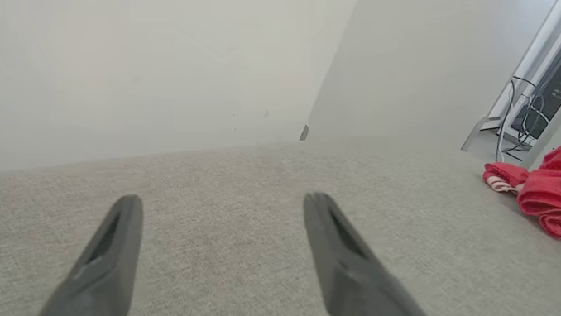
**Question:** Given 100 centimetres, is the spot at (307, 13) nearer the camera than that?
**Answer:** yes

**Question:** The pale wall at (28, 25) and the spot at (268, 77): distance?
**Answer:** 32.7 centimetres

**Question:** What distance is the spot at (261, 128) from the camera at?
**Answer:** 63.5 centimetres

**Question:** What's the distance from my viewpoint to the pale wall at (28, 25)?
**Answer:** 32.4 centimetres

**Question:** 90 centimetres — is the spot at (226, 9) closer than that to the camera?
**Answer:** yes

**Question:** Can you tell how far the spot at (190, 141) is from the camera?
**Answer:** 54.0 centimetres

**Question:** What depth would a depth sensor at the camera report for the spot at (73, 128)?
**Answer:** 40.6 centimetres

